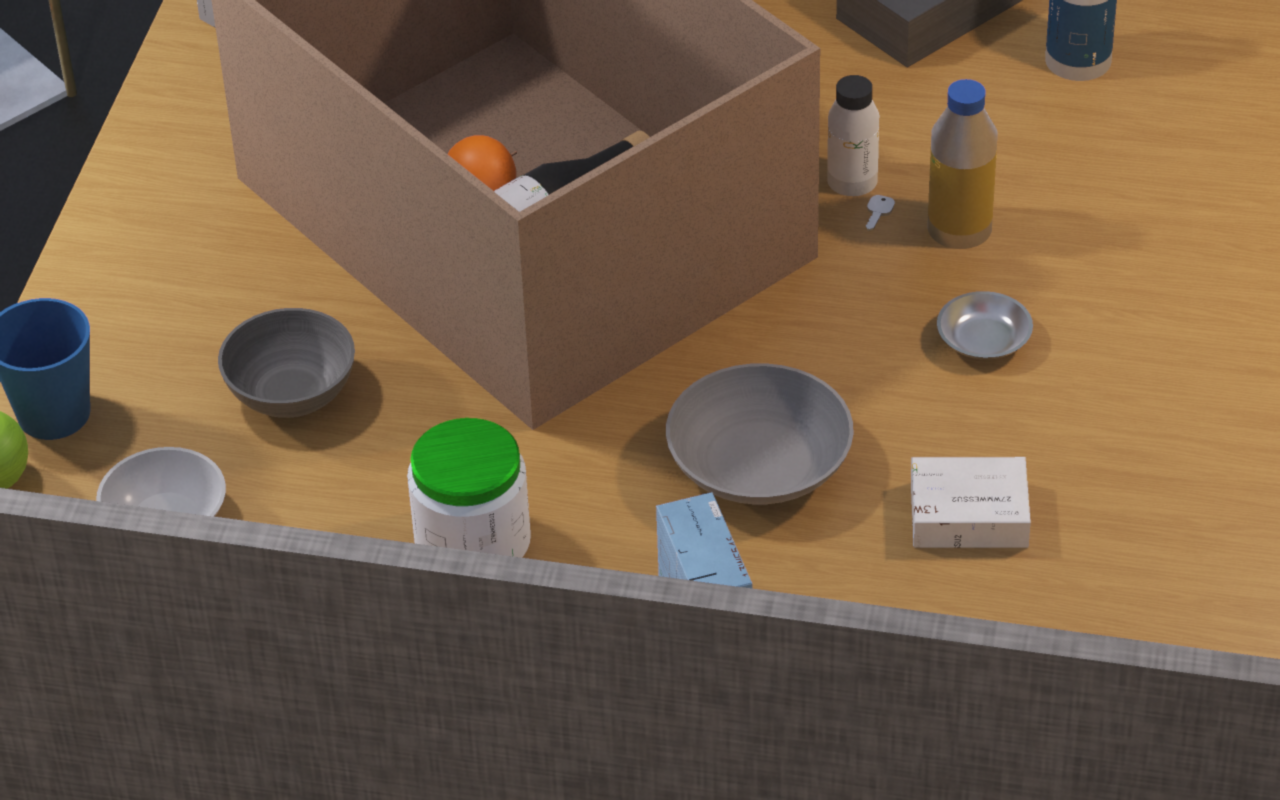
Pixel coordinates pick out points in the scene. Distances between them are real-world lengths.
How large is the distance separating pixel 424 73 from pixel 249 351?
0.37 metres

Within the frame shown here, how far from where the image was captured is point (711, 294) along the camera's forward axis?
2739 millimetres

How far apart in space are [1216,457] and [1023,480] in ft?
0.54

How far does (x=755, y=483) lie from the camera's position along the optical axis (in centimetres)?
262.6

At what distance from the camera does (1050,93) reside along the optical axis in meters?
2.95

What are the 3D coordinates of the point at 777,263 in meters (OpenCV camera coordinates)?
(0.111, -0.111, 2.777)

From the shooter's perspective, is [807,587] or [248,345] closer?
[807,587]

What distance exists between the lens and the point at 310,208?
9.222ft

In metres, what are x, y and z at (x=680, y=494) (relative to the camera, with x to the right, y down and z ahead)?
(0.031, 0.072, 2.625)

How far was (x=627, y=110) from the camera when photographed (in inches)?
115.28

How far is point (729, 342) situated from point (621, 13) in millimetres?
311

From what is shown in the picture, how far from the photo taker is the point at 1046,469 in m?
2.63

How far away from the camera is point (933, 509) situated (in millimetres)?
2567

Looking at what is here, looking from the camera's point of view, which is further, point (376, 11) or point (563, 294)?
point (376, 11)

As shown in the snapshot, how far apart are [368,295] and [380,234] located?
83mm

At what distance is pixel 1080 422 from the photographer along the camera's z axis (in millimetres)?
2668

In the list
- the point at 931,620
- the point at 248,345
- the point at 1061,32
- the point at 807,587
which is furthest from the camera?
the point at 1061,32
